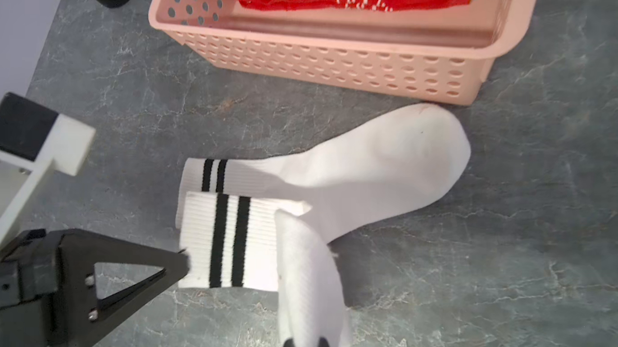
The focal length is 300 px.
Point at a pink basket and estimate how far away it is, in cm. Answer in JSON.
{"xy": [420, 54], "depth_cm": 17.7}
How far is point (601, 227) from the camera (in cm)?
19.7
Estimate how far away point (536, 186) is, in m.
0.214
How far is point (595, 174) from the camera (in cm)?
20.3
